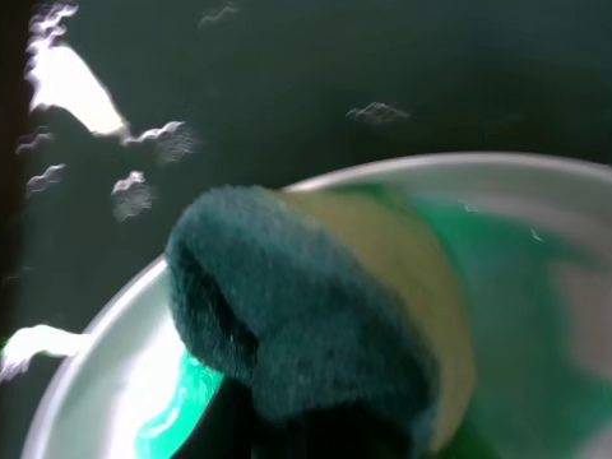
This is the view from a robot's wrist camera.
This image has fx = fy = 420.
In camera coordinates, the spot at pixel x=494, y=45 has a depth of 90 millimetres.
The image puts the spot at pixel x=160, y=378 at a depth of 98 millimetres.
The camera is separated from the spot at pixel x=274, y=236 by 68 millimetres.
The depth at the spot at pixel x=444, y=33 is 89 millimetres.
Seen from the camera, the spot at pixel x=608, y=226 lies at a depth of 93 millimetres.
